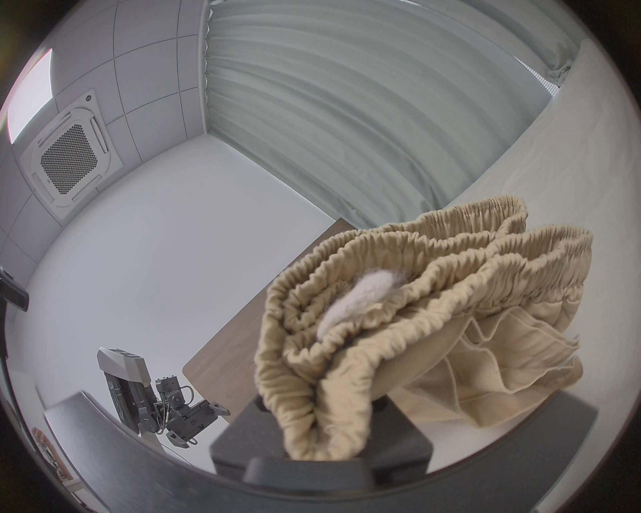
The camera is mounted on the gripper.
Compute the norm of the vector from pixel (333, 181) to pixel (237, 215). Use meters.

Roughly 0.78 metres.

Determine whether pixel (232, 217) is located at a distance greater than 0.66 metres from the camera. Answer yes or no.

yes

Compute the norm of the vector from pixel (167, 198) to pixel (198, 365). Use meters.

~1.37 metres

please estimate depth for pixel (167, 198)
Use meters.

I'd say 1.16 metres.

